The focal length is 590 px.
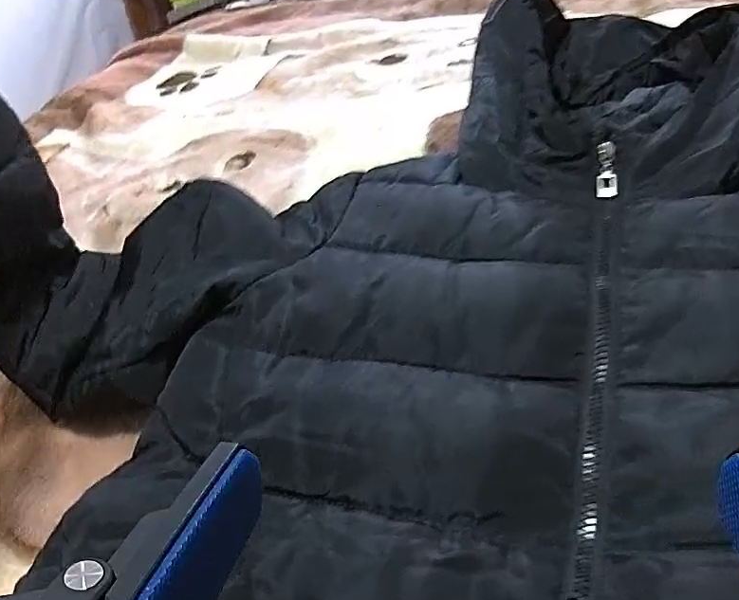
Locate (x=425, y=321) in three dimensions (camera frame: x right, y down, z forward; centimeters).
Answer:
(2.8, 1.1, 29.3)

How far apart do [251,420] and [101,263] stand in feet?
0.629

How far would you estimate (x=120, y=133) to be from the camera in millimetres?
762

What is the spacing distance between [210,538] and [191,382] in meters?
0.225

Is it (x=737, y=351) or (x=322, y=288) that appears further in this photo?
(x=322, y=288)

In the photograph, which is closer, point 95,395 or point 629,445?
point 629,445

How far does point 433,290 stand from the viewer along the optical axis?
1.003 ft

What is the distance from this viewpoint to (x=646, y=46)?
463mm

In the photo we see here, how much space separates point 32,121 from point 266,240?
76.1 cm

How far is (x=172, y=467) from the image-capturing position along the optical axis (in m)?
0.271

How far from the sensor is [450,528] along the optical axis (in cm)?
21.5

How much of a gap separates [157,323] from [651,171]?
32.8 centimetres

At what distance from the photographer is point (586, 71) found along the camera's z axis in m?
0.480

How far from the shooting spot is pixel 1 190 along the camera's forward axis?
0.321 m

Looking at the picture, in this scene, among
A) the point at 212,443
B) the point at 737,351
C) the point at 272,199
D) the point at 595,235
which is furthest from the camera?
the point at 272,199

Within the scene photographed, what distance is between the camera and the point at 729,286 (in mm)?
260

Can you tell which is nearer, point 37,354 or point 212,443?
point 212,443

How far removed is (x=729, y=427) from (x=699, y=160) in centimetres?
19.9

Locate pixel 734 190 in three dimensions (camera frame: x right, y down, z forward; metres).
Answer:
(0.231, -0.072, 0.315)

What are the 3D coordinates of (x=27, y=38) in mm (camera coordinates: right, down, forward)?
(-1124, -790, 1472)

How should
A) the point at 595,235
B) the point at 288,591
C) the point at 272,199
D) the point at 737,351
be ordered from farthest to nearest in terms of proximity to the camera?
the point at 272,199
the point at 595,235
the point at 737,351
the point at 288,591

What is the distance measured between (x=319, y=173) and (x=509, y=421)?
342 millimetres

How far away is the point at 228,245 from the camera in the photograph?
36.1 centimetres
